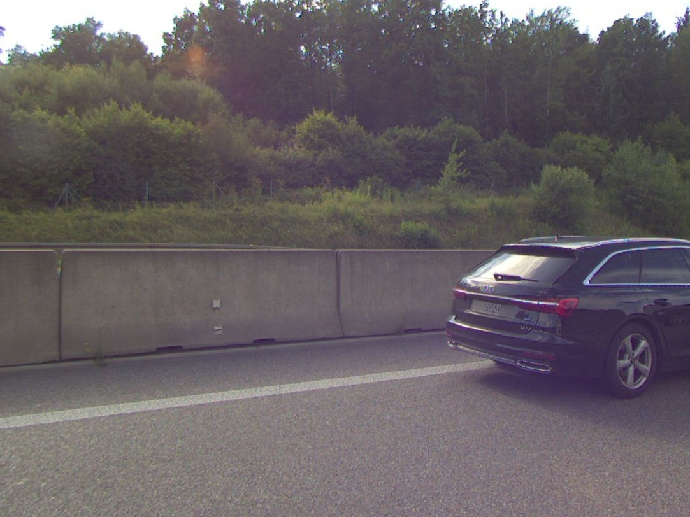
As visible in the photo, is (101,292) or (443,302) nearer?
(443,302)

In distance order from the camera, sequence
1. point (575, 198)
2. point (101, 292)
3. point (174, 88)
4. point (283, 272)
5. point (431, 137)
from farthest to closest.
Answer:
point (174, 88) → point (431, 137) → point (575, 198) → point (283, 272) → point (101, 292)

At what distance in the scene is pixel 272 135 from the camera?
56101 mm

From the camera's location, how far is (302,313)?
851cm

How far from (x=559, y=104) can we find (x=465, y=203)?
40766 millimetres

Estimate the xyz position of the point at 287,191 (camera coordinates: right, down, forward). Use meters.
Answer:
(-3.55, -4.05, 39.08)

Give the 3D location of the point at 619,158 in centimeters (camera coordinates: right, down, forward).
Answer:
(2173, -757, 4849)

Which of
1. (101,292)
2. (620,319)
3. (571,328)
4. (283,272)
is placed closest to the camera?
(571,328)

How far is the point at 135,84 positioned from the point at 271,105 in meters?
17.1

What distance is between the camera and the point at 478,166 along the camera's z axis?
49.8 meters

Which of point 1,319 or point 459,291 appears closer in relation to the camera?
point 459,291

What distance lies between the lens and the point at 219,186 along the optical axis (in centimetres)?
3937

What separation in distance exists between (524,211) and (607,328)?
1513 inches

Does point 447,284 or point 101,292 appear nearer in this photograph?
point 447,284

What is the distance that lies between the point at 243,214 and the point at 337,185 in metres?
10.5

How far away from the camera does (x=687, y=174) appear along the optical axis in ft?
178

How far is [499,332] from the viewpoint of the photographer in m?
5.72

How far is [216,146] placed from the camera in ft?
134

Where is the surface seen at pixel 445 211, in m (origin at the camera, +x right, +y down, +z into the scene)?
(6.29, -2.85, 38.70)

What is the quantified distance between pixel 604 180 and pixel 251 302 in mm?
47522

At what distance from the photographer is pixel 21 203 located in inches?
1220

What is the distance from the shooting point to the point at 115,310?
24.2 feet

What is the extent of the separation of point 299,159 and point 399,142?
9507 millimetres
